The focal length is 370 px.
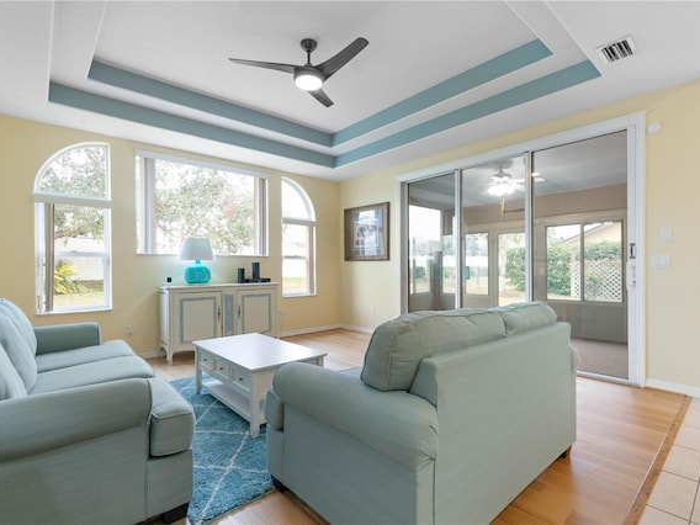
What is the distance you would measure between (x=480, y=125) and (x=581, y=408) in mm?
2726

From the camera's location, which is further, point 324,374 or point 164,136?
point 164,136

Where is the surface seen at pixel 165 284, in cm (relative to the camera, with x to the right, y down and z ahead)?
(-221, 26, 439)

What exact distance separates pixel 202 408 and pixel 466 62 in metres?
3.54

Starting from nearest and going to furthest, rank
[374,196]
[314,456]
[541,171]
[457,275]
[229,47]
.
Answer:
[314,456] → [229,47] → [541,171] → [457,275] → [374,196]

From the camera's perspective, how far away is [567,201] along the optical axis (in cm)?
359

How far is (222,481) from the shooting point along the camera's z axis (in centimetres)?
179

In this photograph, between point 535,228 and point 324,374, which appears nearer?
point 324,374

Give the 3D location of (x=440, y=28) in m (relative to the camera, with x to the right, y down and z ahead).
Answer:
(0.67, -1.73, 2.71)

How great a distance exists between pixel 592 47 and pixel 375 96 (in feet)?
6.35

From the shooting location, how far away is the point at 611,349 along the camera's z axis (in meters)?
3.38

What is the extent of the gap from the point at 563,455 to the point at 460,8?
9.39 feet

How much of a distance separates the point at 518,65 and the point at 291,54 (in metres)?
1.87

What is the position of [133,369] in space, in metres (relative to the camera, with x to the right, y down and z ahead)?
(-1.27, 0.63, 2.15)

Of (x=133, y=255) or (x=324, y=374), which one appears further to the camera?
(x=133, y=255)

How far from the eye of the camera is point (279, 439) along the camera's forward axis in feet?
5.44

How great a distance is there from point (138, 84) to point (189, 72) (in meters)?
0.48

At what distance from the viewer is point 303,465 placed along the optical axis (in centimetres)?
152

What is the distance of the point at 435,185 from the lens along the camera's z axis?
4.88 meters

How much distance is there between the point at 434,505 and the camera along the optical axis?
1142 millimetres

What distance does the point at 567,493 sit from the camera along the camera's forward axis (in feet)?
5.58

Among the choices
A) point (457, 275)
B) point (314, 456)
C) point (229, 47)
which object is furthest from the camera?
point (457, 275)

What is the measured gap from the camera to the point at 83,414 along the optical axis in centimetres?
127
